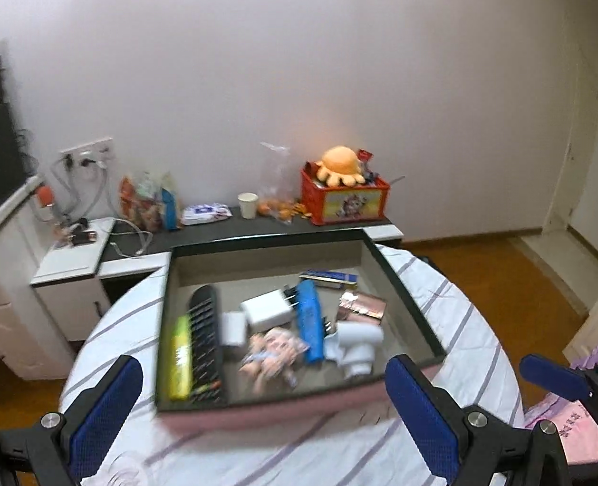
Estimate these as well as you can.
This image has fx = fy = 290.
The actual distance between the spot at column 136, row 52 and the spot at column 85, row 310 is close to 101.1 cm.
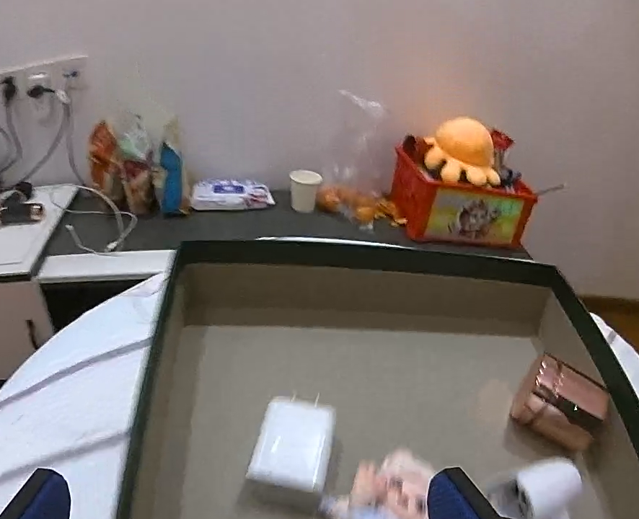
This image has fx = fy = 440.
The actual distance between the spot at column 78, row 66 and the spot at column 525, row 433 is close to 111.6 cm.
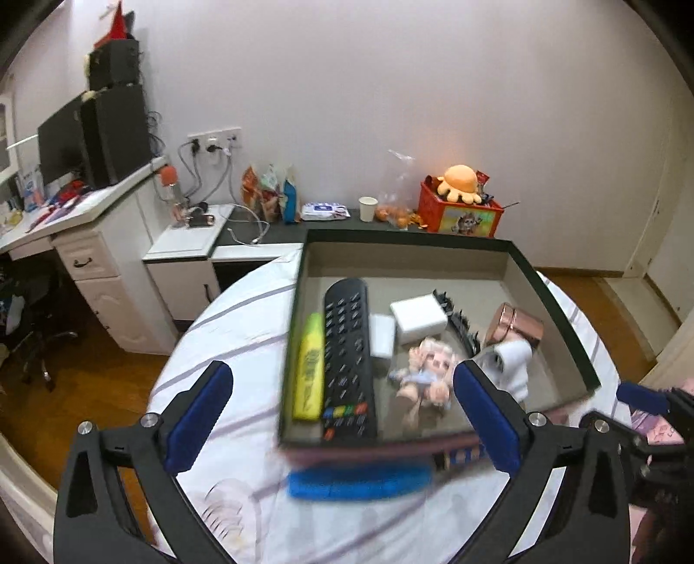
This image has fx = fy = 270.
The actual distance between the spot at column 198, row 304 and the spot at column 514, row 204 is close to 161.8 cm.
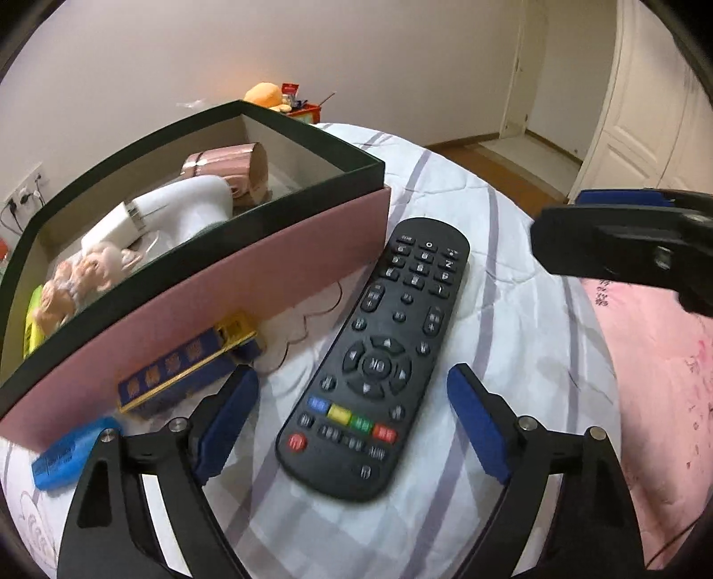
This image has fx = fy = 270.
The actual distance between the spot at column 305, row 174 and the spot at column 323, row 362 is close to 12.6 cm.
